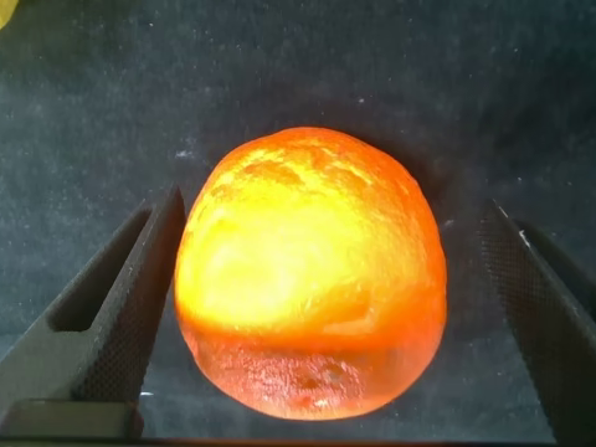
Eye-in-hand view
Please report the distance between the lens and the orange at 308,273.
7.8 cm.
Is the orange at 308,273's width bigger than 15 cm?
no
